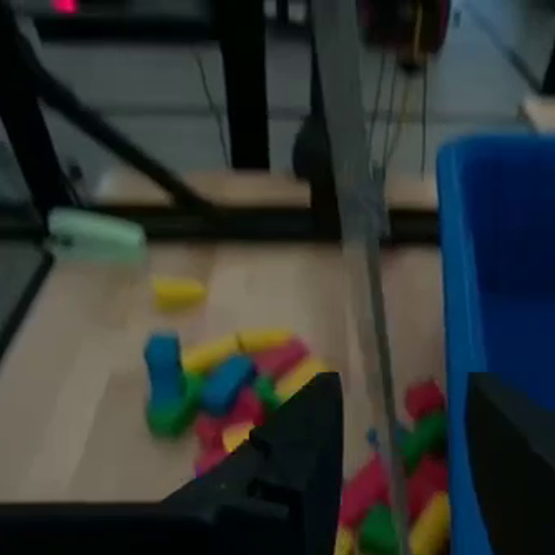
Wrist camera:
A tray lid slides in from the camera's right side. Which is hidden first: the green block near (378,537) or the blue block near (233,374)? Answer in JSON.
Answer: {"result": "the green block"}
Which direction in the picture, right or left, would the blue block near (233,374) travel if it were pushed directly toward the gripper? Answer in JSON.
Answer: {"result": "right"}
